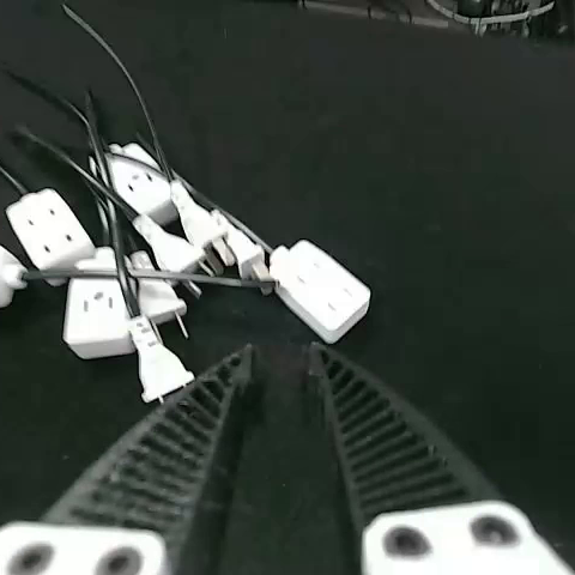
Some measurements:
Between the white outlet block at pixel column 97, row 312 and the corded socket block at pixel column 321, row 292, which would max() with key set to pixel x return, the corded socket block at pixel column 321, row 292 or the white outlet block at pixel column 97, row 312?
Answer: the corded socket block
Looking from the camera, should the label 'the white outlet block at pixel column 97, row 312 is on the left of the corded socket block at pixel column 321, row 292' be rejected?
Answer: no
